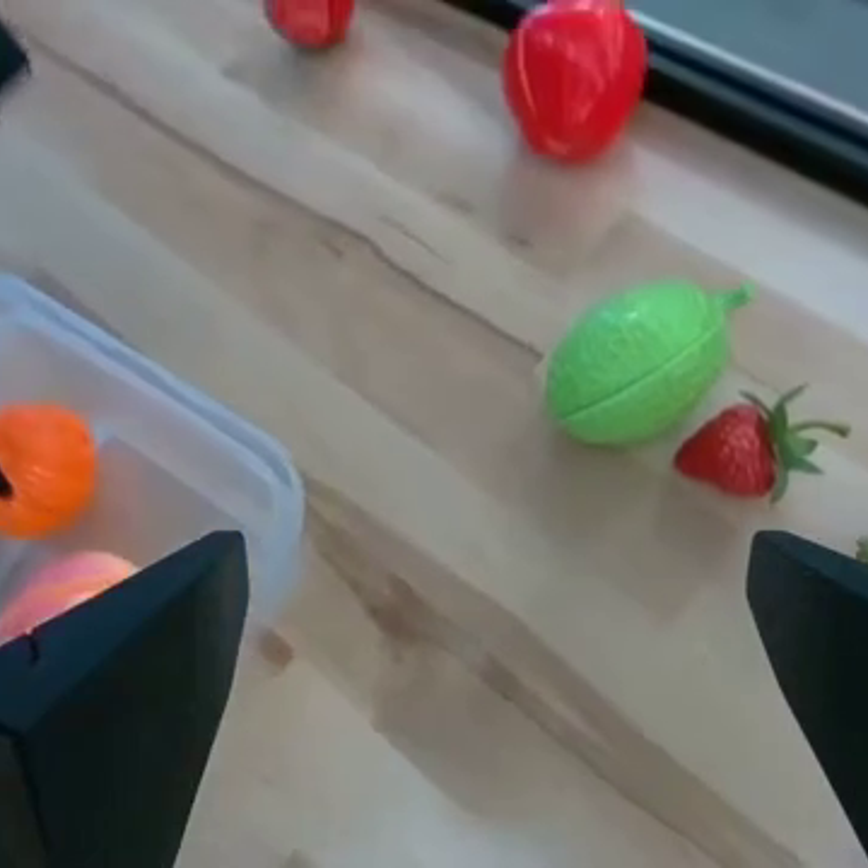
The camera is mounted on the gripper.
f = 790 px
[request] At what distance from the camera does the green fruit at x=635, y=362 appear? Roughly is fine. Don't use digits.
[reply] Two hundred fifty-eight millimetres.
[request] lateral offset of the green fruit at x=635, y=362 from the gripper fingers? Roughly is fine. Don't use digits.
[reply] Right: fifty-one millimetres.
